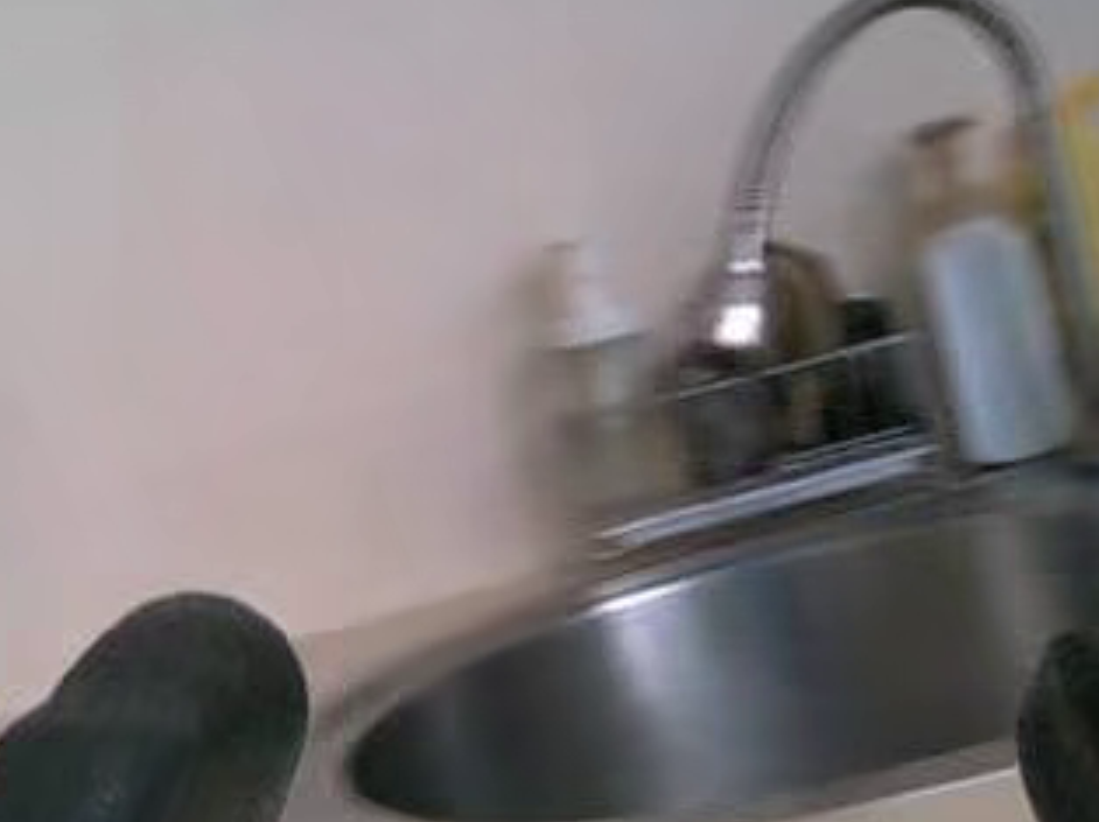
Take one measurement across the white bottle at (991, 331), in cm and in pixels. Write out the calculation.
Actual span ≈ 18.8 cm
Edge pixels: (939, 123), (1023, 459)
Apparent span = √((1023 − 939)² + (459 − 123)²) = 346 px
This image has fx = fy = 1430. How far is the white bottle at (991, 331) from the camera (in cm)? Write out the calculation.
Distance = focal length × actual span ÷ apparent span = 1430 × 18.8 ÷ 346 = 77.7 cm
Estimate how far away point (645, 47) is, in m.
0.818
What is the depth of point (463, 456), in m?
0.841
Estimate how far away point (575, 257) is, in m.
0.779
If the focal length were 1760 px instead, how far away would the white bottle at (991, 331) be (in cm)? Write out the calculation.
Distance = focal length × actual span ÷ apparent span = 1760 × 18.8 ÷ 346 = 95.6 cm
